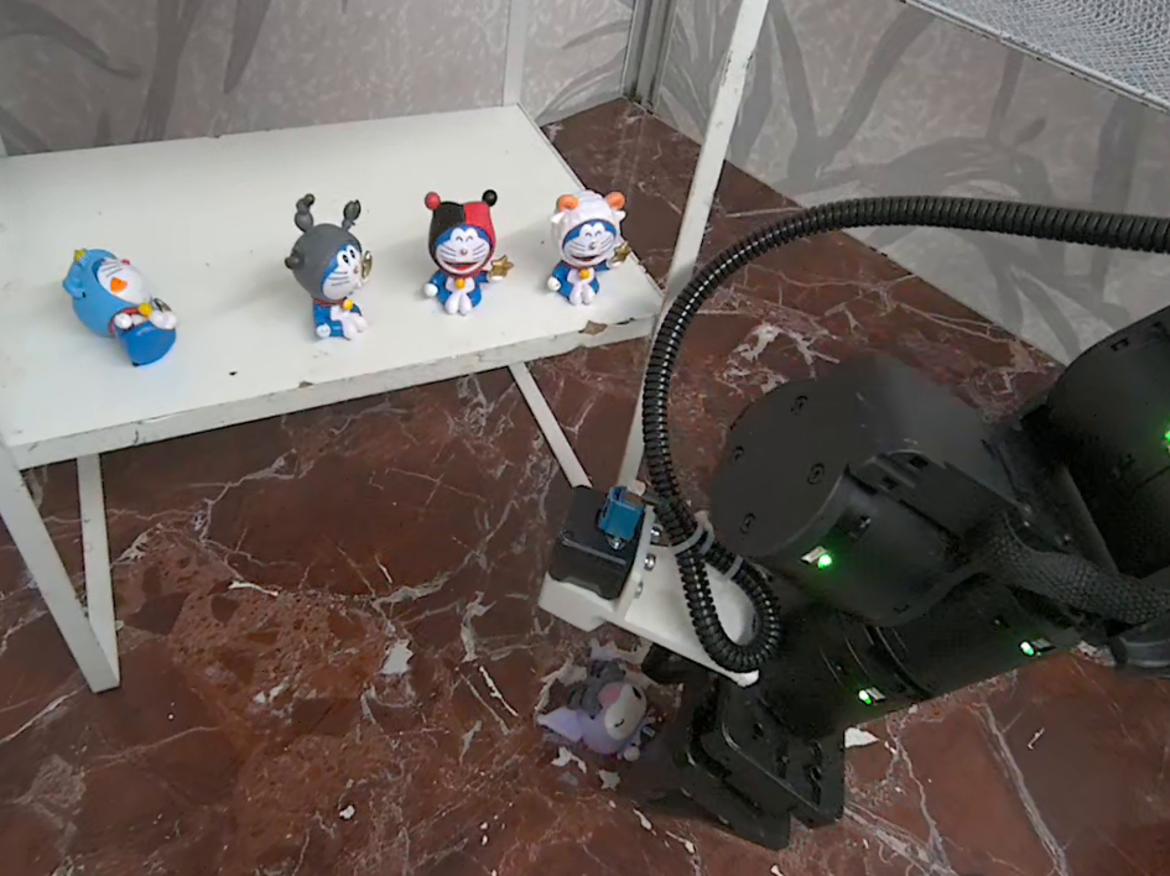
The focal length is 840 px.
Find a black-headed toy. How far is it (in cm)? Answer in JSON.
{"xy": [329, 261], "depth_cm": 33.0}
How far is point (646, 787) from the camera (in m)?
0.369
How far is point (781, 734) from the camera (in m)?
0.327
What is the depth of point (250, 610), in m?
0.457
